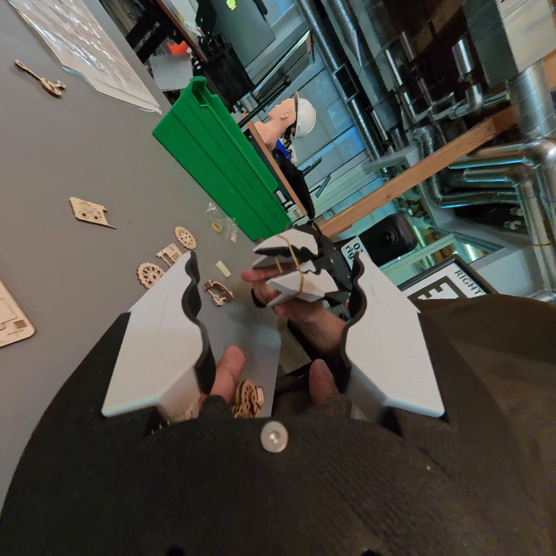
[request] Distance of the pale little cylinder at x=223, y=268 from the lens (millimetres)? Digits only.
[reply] 338
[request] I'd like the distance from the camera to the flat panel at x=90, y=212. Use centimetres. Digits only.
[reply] 19.8
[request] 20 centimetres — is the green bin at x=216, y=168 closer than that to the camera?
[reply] No
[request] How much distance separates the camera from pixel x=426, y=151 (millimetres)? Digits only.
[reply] 3376
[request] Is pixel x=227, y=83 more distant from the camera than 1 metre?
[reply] Yes
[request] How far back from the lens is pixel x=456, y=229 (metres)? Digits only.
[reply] 3.579
